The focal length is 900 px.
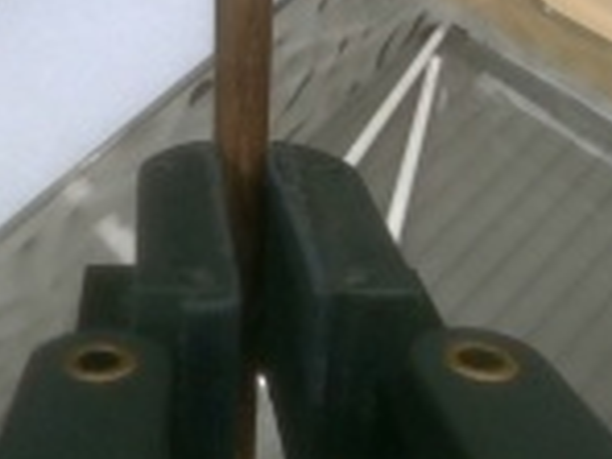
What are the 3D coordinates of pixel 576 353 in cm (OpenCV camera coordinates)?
(7.8, 3.6, 28.5)

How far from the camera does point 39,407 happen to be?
0.201ft

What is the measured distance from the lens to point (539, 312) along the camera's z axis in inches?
11.46

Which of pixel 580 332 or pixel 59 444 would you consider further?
pixel 580 332

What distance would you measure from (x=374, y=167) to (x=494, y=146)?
42 mm

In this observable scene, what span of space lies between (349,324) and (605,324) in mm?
231

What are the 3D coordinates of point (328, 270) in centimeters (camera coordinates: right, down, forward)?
(0.2, 0.3, 7.5)

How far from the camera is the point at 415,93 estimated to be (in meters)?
0.330

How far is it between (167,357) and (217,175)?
0.023 meters

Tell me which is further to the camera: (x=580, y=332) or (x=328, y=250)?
(x=580, y=332)

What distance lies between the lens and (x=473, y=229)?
30.6 centimetres

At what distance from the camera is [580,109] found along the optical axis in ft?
1.073

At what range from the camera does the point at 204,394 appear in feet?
0.237

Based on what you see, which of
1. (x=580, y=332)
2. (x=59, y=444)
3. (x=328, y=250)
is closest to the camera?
(x=59, y=444)

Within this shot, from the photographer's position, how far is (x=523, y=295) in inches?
11.57

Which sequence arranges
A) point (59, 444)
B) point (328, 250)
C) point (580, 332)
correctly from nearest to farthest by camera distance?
1. point (59, 444)
2. point (328, 250)
3. point (580, 332)

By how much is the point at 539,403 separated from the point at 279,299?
0.025 meters

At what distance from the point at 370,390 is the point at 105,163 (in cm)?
17.9

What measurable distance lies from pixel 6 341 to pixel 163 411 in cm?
21.1

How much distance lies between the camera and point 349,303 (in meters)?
0.074

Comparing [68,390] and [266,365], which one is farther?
[266,365]

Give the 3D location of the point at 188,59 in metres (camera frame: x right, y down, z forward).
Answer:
(-0.047, -0.068, 0.352)

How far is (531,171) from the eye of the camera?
0.316 metres
